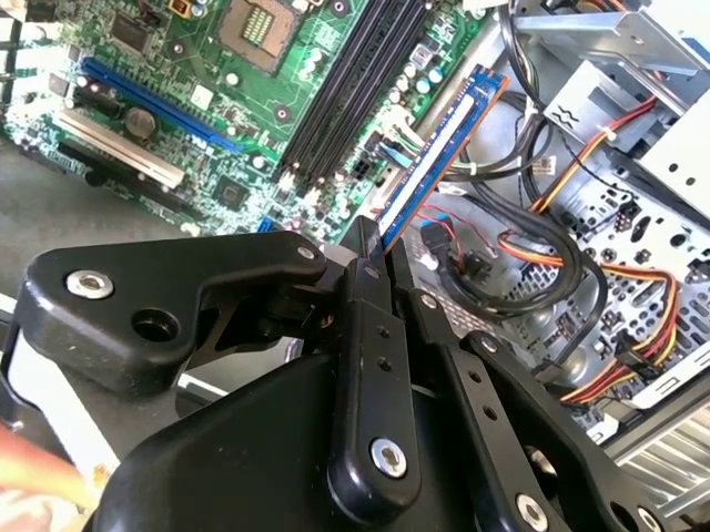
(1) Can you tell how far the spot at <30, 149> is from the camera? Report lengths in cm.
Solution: 31.2 cm
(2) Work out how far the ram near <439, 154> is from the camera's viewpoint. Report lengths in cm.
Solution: 14.3 cm
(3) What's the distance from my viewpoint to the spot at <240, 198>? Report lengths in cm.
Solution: 32.9 cm
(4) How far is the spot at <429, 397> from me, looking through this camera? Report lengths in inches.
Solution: 3.6 in
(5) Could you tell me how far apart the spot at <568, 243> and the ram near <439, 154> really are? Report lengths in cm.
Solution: 15.2 cm
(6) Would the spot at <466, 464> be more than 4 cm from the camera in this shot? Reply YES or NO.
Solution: YES
